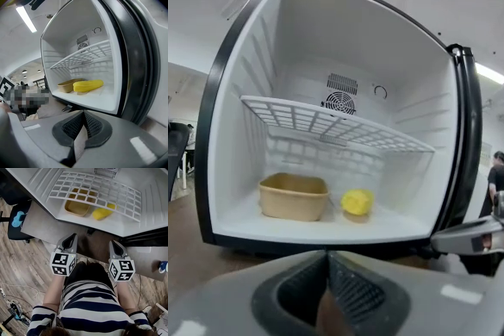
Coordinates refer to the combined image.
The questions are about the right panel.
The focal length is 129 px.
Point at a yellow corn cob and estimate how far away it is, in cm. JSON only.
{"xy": [357, 202], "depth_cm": 22.1}
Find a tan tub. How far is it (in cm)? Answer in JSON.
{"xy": [292, 196], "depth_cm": 17.8}
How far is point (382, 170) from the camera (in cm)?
38.9
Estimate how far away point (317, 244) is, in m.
0.171
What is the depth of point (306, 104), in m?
0.158
